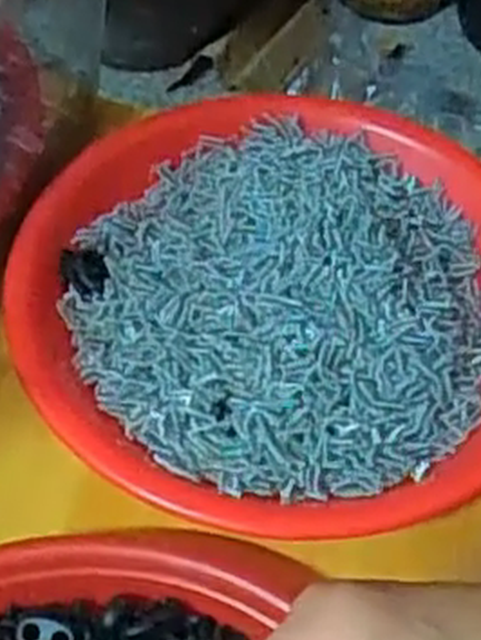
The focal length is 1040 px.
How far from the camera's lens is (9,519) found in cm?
38.9

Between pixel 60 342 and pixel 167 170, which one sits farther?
pixel 167 170

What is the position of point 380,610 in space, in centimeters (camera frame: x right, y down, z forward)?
(3.2, 6.6, 23.6)

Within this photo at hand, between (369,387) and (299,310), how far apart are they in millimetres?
42

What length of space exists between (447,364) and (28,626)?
18.8 centimetres

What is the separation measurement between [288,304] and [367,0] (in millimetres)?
1019

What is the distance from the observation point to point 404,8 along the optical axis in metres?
1.351

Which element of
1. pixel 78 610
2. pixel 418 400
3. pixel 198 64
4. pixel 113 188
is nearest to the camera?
pixel 78 610

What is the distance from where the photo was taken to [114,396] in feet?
1.327

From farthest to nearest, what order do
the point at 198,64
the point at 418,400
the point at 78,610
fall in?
the point at 198,64
the point at 418,400
the point at 78,610

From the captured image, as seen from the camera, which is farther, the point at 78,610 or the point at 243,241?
the point at 243,241

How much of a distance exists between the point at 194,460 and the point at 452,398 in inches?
4.23

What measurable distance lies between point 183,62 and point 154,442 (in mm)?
908

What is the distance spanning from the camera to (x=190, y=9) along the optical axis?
1.182m

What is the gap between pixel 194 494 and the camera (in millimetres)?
375

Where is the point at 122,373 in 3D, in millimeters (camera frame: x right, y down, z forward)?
(-46, 21, 408)

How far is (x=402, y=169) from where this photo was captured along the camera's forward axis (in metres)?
0.496

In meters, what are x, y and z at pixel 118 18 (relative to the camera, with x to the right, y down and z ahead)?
(-0.132, -0.328, 1.140)

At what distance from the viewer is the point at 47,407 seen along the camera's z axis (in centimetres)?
39.2

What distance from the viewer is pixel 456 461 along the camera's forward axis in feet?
1.302

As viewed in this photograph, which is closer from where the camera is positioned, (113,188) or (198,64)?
(113,188)

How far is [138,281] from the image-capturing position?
1.424 ft

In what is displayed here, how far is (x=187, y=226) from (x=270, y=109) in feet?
0.280
